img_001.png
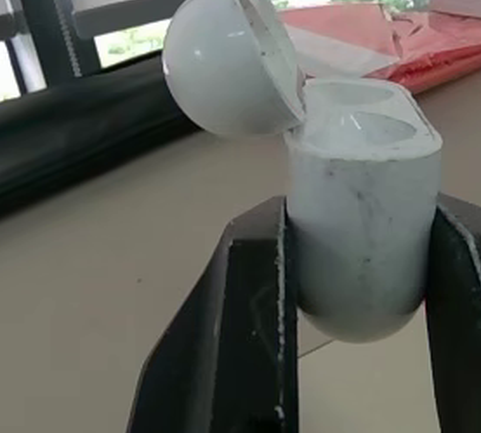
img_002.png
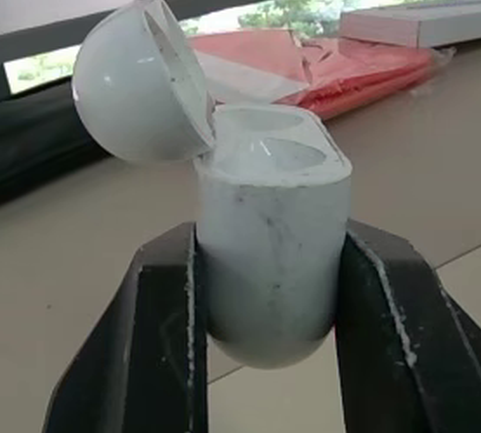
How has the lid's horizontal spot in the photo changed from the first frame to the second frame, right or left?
left
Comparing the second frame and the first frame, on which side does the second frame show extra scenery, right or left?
right
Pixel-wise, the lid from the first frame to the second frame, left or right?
left
